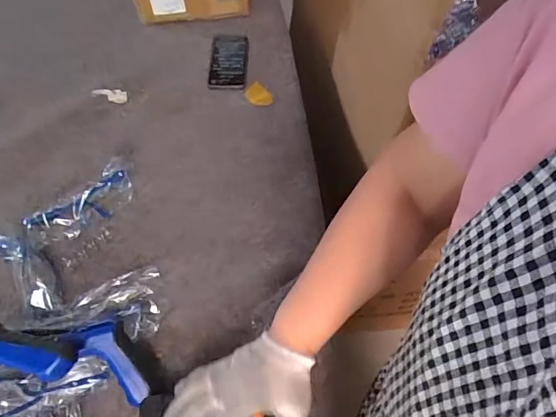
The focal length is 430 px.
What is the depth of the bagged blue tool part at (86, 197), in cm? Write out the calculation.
Edges: (28, 228), (126, 162)
Physical span ≈ 18.6 cm
Apparent span = √((126 - 28)² + (228 - 162)²) = 118 px
Depth = focal length × physical span / apparent span = 430 × 18.6 / 118 = 67.8 cm
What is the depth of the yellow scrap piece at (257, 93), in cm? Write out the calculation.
Edges: (250, 84), (270, 104)
Physical span ≈ 5.7 cm
Apparent span = √((270 - 250)² + (104 - 84)²) = 28 px
Depth = focal length × physical span / apparent span = 430 × 5.7 / 28 = 87.5 cm
